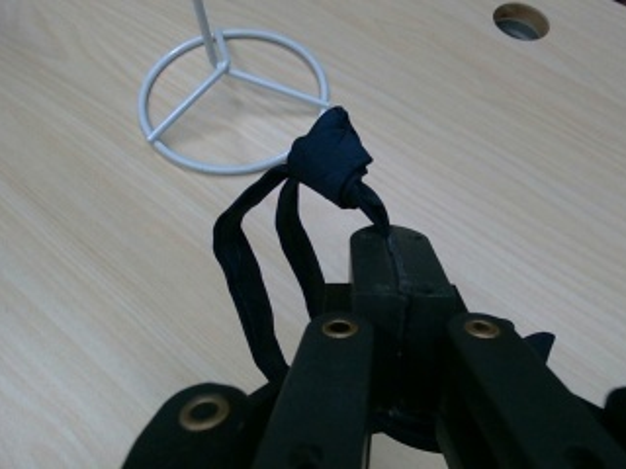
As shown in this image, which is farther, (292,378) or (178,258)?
(178,258)

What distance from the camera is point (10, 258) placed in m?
0.266

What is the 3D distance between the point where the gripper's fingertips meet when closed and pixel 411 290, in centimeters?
2.9

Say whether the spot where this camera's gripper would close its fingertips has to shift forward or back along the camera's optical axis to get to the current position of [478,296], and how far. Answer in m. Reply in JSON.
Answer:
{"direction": "forward", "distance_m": 0.135}

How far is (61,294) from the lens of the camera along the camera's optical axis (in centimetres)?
25.4

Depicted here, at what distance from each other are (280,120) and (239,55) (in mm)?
74

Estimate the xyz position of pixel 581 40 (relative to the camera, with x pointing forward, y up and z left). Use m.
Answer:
(0.346, 0.168, -0.232)

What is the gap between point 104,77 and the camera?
0.330m

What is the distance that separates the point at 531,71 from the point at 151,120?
29.5cm

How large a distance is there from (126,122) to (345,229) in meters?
0.175

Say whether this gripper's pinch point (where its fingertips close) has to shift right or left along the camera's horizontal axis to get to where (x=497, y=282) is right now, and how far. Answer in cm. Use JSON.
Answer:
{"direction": "right", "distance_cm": 9.5}

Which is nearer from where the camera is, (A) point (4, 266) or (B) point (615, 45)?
(A) point (4, 266)

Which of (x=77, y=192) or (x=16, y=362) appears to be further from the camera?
(x=77, y=192)

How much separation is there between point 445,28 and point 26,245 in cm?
34.8

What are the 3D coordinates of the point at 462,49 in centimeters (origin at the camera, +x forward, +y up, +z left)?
(34.0, 15.3, -12.4)

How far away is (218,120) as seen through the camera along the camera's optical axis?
0.310 meters

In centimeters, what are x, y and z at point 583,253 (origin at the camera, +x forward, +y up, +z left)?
(25.8, -1.2, -17.4)

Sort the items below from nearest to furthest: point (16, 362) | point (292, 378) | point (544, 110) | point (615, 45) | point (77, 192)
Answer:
point (292, 378) → point (16, 362) → point (77, 192) → point (544, 110) → point (615, 45)

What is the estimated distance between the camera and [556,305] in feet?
0.796

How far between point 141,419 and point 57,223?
0.439 ft

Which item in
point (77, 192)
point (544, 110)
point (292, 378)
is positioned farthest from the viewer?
point (544, 110)

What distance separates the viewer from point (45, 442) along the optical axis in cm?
21.9

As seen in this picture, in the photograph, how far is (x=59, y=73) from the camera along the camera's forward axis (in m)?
0.333

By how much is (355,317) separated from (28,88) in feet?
1.150

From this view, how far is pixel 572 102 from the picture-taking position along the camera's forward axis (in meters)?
0.314

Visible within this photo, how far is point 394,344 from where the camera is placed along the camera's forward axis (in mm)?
83

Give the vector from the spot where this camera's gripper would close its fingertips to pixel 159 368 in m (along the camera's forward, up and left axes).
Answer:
(0.122, -0.065, 0.099)
